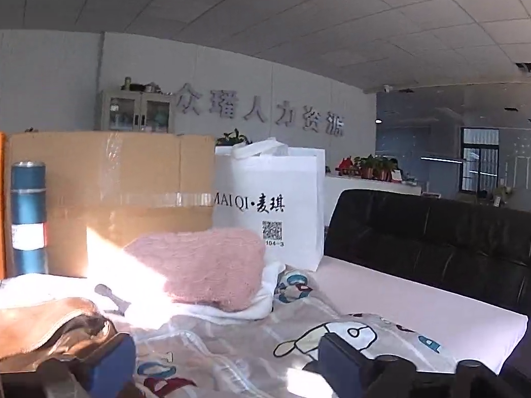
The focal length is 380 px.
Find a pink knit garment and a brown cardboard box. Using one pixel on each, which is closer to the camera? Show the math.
Pink knit garment: at (215, 266), depth ≈ 51.4 cm
Brown cardboard box: at (114, 189), depth ≈ 70.3 cm
Depths: 51.4 < 70.3
Closer: pink knit garment
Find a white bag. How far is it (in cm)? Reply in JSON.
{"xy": [269, 184], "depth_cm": 80.9}
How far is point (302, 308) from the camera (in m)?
0.474
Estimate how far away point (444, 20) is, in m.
2.673
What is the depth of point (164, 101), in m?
4.023
